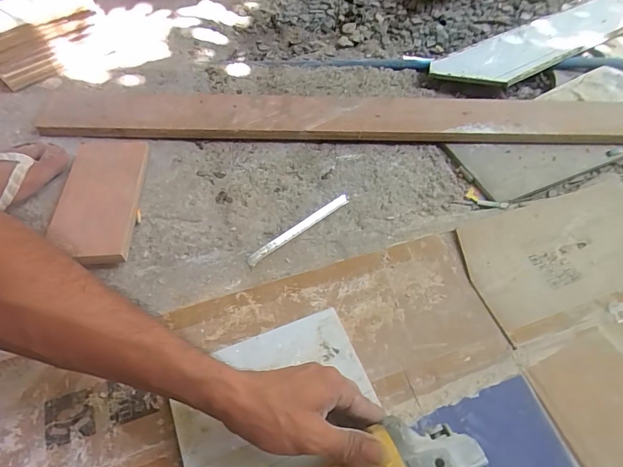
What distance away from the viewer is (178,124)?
2.077 ft

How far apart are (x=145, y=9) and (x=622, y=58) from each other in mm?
1017

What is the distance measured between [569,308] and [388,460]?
12.82 inches

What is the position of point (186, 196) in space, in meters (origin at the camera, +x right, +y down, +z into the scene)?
(-0.185, -0.054, 0.582)

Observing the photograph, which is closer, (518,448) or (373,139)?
(518,448)

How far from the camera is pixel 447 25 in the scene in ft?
3.059

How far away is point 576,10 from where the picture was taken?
964 mm

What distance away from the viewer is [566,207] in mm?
583

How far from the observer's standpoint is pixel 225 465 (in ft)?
1.240

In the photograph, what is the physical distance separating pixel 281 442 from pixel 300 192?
376 millimetres

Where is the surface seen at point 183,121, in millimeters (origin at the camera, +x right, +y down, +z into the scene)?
(-208, -182, 636)

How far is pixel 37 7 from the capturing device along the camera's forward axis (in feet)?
2.658

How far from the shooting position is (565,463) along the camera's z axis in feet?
1.319

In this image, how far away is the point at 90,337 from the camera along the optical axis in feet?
0.923

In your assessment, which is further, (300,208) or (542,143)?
(542,143)

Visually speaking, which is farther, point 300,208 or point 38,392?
point 300,208

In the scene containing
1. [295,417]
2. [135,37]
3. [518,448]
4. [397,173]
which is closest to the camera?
[295,417]

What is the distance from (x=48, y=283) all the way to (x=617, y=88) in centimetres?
95.4

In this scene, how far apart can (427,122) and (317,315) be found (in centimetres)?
39.1

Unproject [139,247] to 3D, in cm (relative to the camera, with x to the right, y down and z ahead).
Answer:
(-23.2, 1.9, 52.8)

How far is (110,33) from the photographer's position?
0.767 metres

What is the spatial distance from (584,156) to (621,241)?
0.594ft

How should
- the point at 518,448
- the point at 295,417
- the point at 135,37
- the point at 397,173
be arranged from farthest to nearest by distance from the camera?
the point at 135,37
the point at 397,173
the point at 518,448
the point at 295,417
